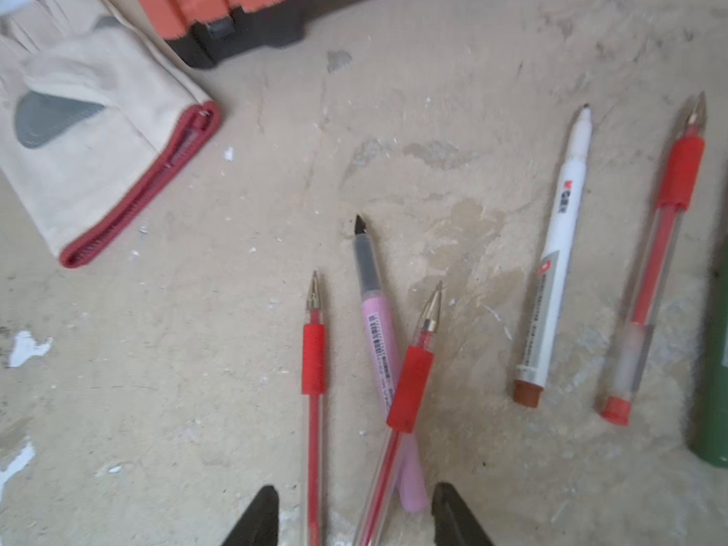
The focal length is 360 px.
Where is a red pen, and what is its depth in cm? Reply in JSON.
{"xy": [688, 147], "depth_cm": 14.4}
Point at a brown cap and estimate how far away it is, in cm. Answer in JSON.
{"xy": [527, 390], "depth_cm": 13.5}
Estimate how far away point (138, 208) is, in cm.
21.8
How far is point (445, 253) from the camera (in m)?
0.166
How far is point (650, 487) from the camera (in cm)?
12.4
